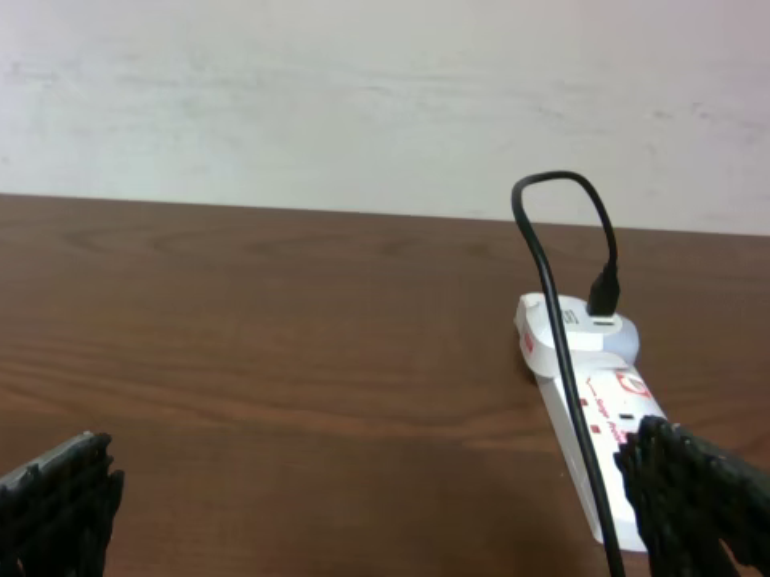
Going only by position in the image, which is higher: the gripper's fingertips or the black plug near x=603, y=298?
the black plug near x=603, y=298
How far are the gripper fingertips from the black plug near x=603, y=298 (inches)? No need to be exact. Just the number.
12
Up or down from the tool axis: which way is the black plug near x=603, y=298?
down
